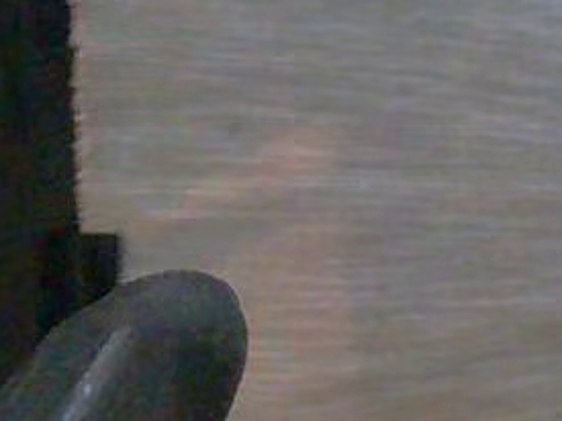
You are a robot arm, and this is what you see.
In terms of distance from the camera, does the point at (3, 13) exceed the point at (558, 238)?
No

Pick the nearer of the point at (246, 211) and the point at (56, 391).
point at (56, 391)

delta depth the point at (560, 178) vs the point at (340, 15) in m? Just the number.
0.034

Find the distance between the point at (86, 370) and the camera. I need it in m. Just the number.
0.073

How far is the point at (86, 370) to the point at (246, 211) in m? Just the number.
0.126

